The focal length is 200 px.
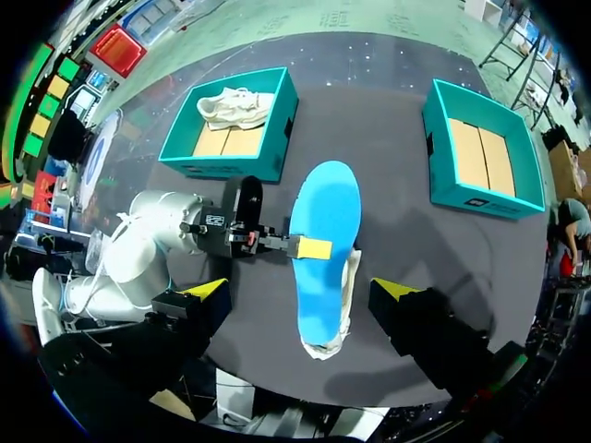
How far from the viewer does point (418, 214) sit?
0.41 metres

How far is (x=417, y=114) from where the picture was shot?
1.493 feet

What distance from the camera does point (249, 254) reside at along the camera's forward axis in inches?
9.41

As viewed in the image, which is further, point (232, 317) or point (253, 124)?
point (253, 124)

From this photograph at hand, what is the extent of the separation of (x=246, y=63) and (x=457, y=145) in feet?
7.51

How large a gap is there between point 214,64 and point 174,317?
2.97m

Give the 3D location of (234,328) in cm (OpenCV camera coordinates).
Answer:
(-18.5, 32.6, 46.1)

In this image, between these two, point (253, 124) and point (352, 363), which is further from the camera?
point (253, 124)

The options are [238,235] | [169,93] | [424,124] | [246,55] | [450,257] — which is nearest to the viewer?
[238,235]

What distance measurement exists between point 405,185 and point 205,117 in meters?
0.64

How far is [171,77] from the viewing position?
2.22m

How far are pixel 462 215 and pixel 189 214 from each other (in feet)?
1.95

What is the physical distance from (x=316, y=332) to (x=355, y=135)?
474 mm

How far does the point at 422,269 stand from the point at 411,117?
1.391 feet

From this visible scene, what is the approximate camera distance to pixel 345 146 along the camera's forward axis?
49.1 centimetres

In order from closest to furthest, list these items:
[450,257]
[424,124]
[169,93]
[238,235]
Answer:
[238,235]
[450,257]
[424,124]
[169,93]

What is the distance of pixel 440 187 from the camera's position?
355mm

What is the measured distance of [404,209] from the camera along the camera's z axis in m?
0.42

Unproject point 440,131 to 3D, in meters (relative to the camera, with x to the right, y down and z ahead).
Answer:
(0.323, -0.185, 0.333)

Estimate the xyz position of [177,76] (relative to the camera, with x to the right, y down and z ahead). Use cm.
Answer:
(-200.2, -224.3, 215.6)

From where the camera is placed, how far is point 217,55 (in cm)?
196.4

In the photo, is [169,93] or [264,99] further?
[169,93]

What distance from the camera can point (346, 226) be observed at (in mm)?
233
